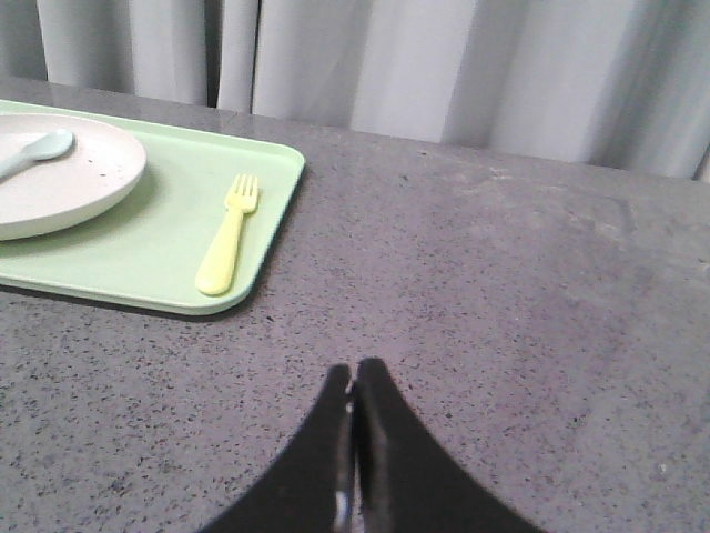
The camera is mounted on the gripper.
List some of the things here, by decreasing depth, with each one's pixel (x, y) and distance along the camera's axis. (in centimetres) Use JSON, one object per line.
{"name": "white plate", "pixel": [104, 163], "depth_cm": 48.9}
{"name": "light blue spoon", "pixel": [54, 144], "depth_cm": 48.8}
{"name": "green tray", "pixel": [146, 251], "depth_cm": 39.2}
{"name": "yellow fork", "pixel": [214, 275], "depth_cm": 36.7}

